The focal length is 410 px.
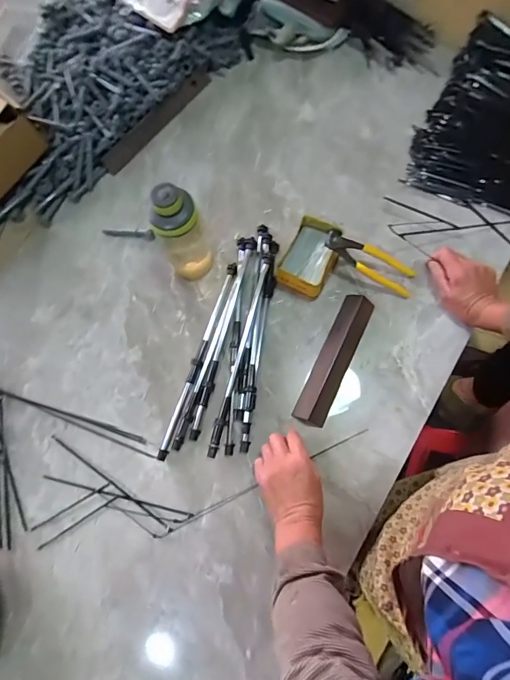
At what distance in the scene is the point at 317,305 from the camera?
681 millimetres

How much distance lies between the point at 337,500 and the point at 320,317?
0.936ft

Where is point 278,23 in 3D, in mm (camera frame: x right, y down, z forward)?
(46, -619, 797)

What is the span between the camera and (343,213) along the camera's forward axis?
0.735 metres

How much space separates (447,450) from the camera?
1.106 metres

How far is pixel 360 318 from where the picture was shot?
663 millimetres

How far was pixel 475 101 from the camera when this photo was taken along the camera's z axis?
28.28 inches

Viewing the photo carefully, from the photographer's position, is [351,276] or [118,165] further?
[118,165]

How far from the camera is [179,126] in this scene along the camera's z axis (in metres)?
0.750

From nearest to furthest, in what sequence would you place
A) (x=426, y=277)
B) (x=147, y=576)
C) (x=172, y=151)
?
(x=147, y=576) → (x=426, y=277) → (x=172, y=151)

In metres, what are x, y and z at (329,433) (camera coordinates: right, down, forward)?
(0.111, 0.141, 0.612)

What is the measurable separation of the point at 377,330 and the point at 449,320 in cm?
11.6

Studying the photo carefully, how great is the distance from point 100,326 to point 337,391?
1.329 feet

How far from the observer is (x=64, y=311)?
69.2cm

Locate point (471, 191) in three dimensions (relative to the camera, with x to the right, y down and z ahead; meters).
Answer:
(0.382, -0.262, 0.717)

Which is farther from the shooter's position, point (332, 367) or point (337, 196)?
point (337, 196)

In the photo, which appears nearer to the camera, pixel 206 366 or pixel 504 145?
pixel 206 366

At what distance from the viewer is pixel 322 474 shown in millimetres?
596

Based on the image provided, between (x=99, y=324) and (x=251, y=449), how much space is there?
0.329m

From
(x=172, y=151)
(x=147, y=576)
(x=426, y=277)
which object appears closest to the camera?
(x=147, y=576)

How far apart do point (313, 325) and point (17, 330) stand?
0.496 metres

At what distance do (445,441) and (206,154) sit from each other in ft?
3.126

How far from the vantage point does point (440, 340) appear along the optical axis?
65.0 cm
